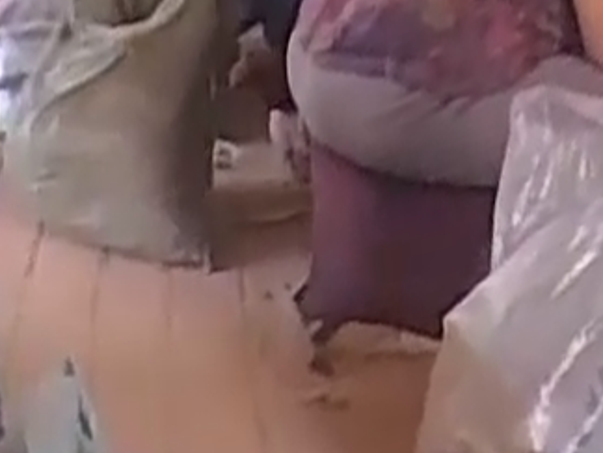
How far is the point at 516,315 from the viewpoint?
1.555 meters

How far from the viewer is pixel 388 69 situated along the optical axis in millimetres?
1909

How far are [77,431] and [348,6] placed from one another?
1243 mm

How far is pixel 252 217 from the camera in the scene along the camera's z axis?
102.17 inches

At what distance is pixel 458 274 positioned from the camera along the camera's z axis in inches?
86.45

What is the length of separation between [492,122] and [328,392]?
450 millimetres

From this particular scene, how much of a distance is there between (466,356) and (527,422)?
98mm

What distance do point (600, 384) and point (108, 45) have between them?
1187 mm

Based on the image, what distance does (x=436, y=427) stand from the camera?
1.627m

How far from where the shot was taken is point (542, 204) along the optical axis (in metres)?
1.585

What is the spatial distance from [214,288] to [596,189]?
974 millimetres

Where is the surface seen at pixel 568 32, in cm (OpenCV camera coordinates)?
(37.6, -27.2, 200.3)

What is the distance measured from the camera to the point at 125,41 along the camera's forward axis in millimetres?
2361

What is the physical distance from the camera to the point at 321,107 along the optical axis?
1.920 meters

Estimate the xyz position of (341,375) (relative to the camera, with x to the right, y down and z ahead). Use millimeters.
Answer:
(58, 216, 2058)

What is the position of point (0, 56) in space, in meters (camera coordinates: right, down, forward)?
(-0.601, -0.339, 2.843)

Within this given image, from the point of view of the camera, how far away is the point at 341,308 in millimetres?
2081
